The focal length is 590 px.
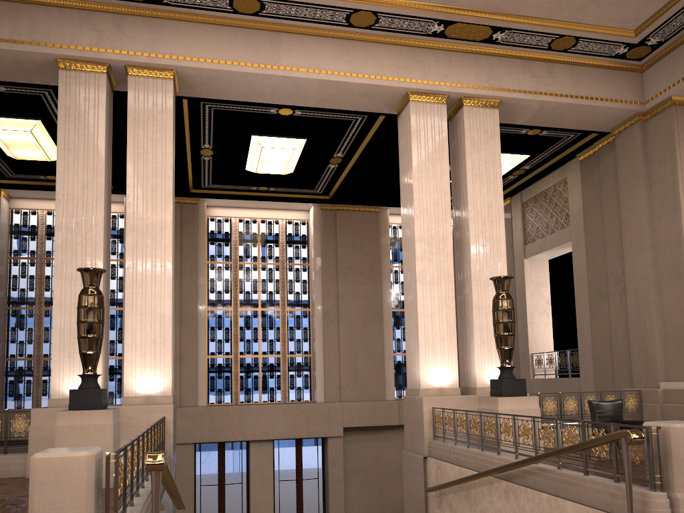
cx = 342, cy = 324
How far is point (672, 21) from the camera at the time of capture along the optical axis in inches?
396

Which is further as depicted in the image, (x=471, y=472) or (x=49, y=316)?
(x=49, y=316)

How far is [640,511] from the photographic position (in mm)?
4920

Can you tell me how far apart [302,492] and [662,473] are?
12297 millimetres

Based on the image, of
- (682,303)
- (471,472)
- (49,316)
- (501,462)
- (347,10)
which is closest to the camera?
(501,462)

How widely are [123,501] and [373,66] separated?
8.53 meters

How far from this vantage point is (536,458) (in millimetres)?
6014

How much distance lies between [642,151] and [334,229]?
323 inches

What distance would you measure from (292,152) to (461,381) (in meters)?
6.24

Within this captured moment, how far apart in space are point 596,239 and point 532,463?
8.44 meters

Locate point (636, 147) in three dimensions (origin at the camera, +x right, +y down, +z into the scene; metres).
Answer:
(5.82, -3.49, 11.63)

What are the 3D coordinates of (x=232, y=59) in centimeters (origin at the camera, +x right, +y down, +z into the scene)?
(-179, -434, 965)

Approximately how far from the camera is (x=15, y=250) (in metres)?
15.6

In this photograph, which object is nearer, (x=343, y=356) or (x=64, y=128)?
(x=64, y=128)

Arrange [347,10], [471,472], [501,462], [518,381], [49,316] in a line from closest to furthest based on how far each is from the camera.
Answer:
1. [501,462]
2. [471,472]
3. [518,381]
4. [347,10]
5. [49,316]

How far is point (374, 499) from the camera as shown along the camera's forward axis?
16714 mm

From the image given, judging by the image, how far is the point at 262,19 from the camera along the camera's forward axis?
9716mm

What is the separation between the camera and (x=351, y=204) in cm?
1704

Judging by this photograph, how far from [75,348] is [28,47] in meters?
4.63

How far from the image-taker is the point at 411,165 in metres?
10.4

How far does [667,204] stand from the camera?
11.0 m

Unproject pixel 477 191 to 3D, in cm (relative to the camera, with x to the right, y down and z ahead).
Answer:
(245, -239, 1061)
